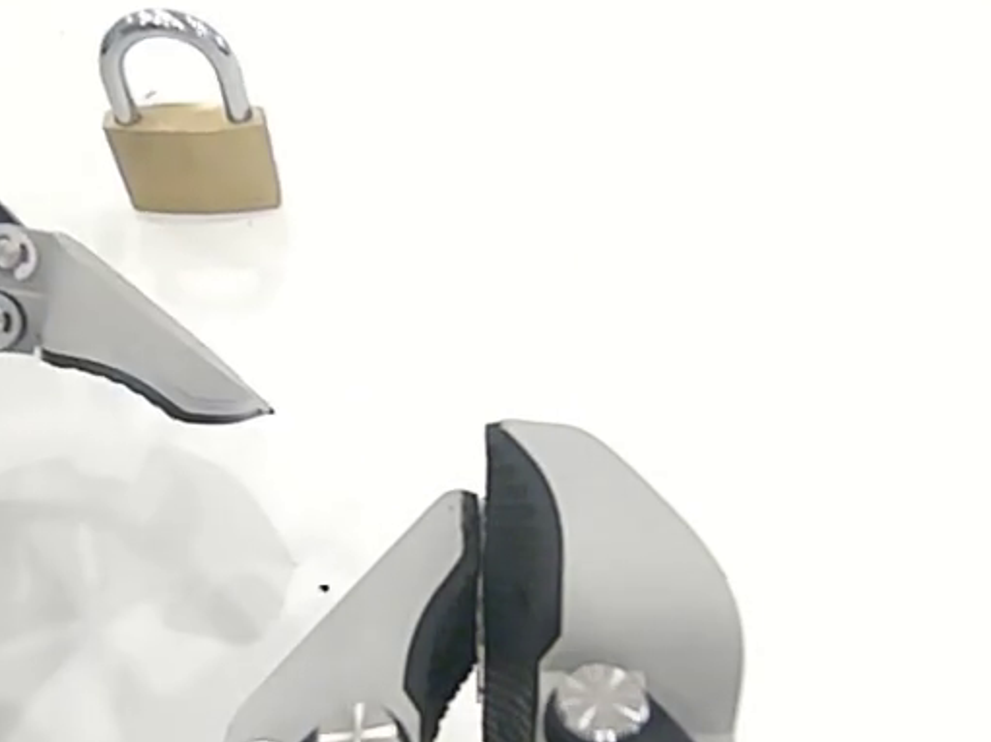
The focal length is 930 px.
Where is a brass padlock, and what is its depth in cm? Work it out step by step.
Position in the image: (185, 152)
Edge pixels: (161, 10), (203, 213)
Apparent size = √((203 - 161)² + (213 - 10)²) = 207 px
True size ≈ 5.6 cm
Depth = focal length · true size / apparent size = 930 · 5.6 / 207 = 25.2 cm
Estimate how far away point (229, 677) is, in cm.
20.4
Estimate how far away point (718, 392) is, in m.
0.242
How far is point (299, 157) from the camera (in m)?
0.284
